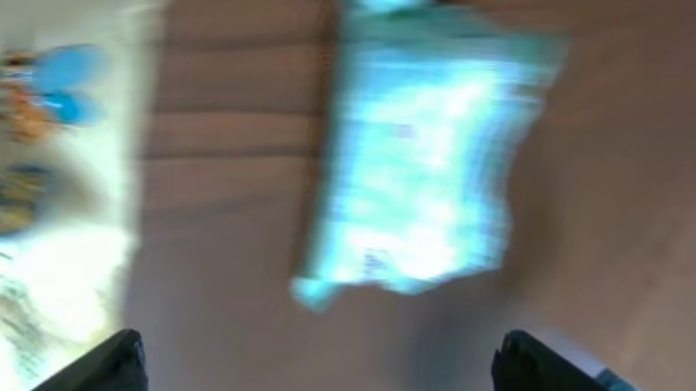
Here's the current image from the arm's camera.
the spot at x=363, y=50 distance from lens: 6.1 in
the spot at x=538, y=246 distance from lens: 14.9 in
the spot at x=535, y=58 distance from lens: 6.5 in
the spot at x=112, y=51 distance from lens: 4.6 in
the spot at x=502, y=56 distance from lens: 6.2 in
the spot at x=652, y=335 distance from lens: 30.6 in
